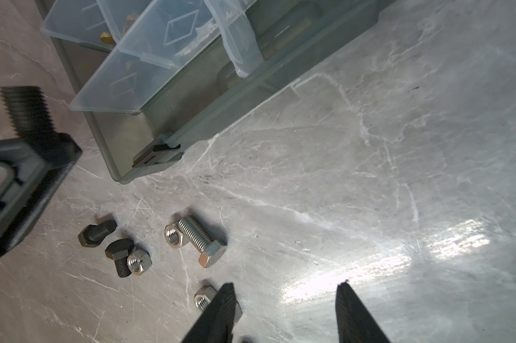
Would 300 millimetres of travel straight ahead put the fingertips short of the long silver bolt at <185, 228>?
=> no
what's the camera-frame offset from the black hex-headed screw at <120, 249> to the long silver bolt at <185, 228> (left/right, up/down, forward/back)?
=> 96 millimetres right, then 33 millimetres up, then 42 millimetres back
